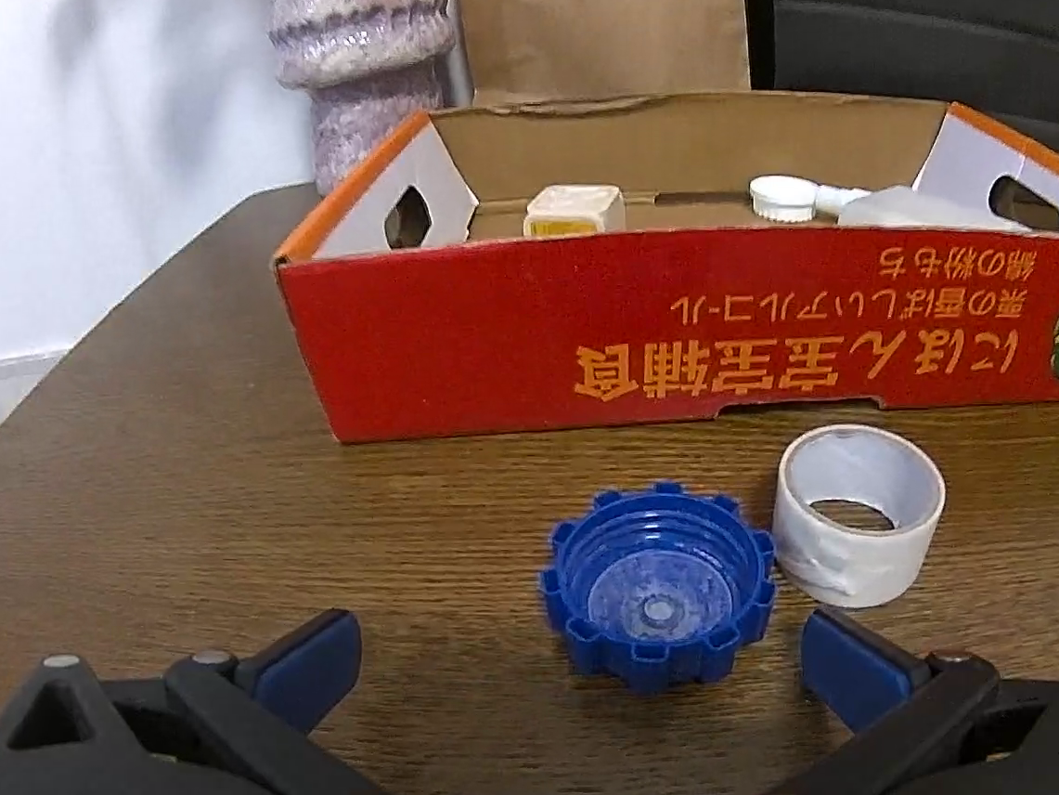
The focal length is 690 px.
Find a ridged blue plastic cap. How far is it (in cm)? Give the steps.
Location: (656, 588)
Edge pixels: (545, 603), (769, 571)
Size in the image = √((769 - 545)² + (603 - 571)²) = 226 px
True size ≈ 5.2 cm
Distance from the camera = focal length × true size / size in the image = 690 × 5.2 / 226 = 15.9 cm
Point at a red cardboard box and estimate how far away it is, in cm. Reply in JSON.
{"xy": [434, 319], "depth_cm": 20.6}
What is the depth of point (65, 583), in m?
0.19
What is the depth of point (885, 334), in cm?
21.1
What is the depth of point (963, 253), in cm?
18.9
